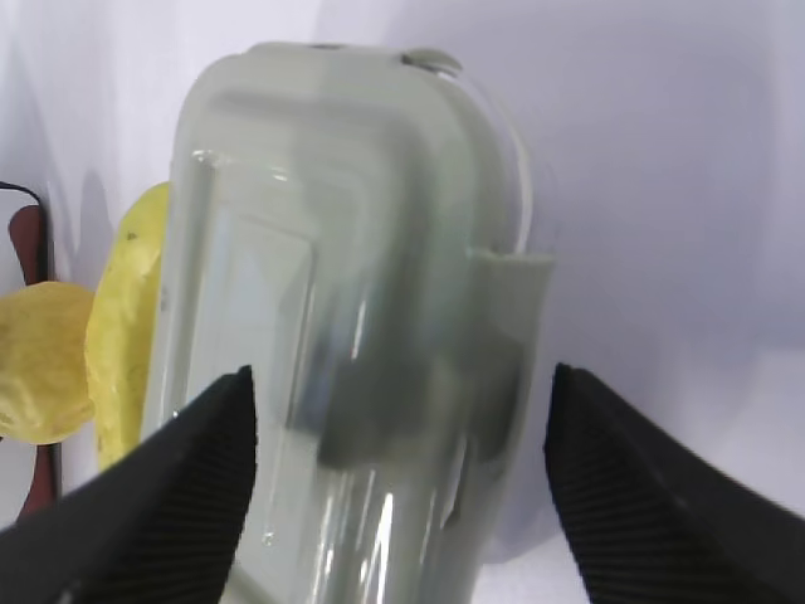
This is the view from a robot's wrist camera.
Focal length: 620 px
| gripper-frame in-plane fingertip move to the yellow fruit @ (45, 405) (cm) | left: 15.2 and down: 9.0 |
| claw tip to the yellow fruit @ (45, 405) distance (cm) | 21.9 |
